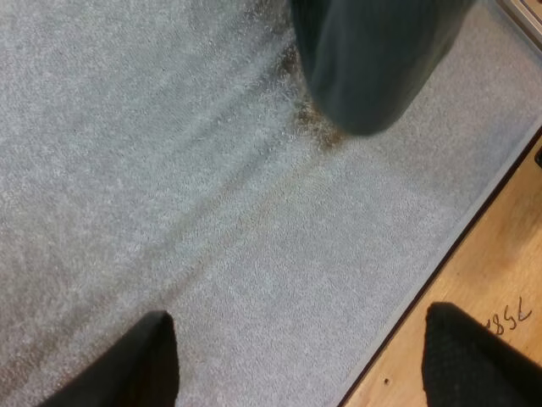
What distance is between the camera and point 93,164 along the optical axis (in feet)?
1.133

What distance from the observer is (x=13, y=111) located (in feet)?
1.105

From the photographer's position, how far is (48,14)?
0.353 metres

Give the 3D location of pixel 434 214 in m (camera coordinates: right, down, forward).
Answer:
(0.123, 0.002, 0.417)

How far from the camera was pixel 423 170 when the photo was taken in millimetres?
419

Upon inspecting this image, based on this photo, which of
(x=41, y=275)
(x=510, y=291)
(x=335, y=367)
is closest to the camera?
(x=41, y=275)

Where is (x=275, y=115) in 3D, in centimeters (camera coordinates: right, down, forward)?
(-0.5, -7.3, 38.8)

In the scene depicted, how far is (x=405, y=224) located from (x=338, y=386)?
13.3 cm

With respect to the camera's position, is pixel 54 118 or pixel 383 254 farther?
pixel 383 254

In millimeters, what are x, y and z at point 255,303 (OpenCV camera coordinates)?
(-19, 64, 361)

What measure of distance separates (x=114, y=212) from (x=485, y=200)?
296 mm

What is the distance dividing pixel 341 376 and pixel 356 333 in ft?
0.105

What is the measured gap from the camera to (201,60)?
0.378m

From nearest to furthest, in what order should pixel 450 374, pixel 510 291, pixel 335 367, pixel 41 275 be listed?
pixel 450 374
pixel 41 275
pixel 335 367
pixel 510 291

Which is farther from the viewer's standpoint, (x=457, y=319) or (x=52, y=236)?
(x=52, y=236)

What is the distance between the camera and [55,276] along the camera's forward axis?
12.90 inches

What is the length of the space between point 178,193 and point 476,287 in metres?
0.250

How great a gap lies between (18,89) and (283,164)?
0.184m

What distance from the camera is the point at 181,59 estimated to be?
1.228 ft

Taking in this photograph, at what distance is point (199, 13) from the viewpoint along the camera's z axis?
384mm

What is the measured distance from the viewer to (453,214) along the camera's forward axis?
42.2cm

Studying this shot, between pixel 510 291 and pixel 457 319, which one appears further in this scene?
pixel 510 291

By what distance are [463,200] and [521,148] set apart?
0.079 m
